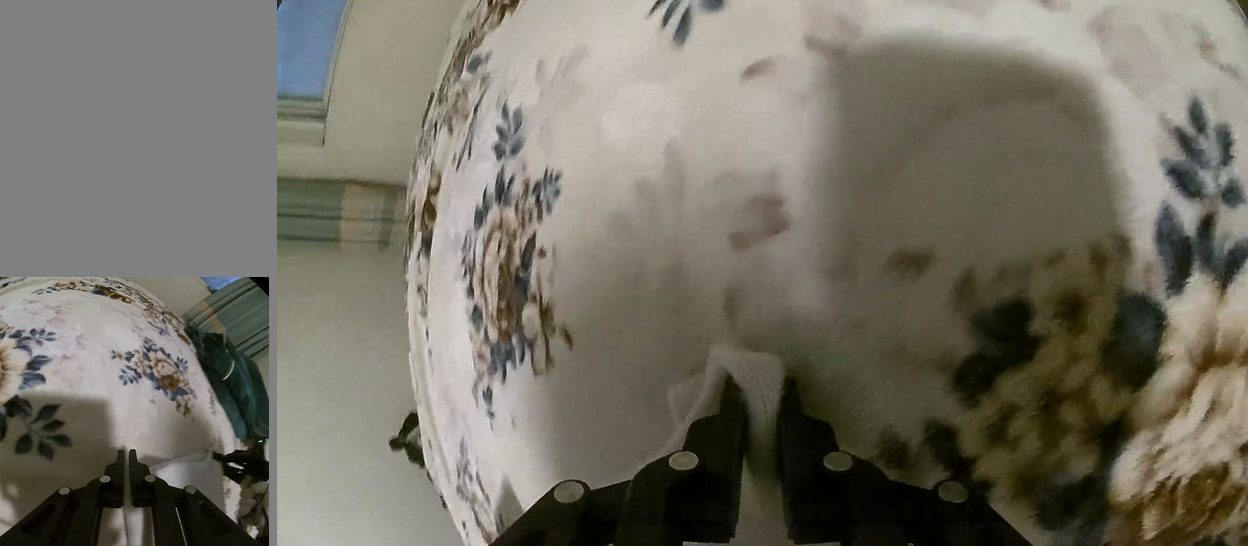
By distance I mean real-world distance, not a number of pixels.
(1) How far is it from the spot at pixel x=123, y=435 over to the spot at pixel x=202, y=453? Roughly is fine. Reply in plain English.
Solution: About 189 mm apart.
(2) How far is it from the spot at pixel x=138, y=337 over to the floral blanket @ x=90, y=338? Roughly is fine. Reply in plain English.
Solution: About 121 mm apart.
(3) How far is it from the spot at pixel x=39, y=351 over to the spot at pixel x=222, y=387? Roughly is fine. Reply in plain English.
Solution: About 569 mm apart.
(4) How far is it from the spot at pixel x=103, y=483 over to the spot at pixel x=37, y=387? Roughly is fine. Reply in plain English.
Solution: About 101 mm apart.
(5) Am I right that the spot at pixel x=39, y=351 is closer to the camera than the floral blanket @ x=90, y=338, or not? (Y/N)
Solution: Y
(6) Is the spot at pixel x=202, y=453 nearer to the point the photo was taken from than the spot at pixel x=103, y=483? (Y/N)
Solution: N
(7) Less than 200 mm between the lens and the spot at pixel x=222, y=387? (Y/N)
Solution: N
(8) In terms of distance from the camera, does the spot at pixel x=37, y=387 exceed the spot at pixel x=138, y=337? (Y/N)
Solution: N
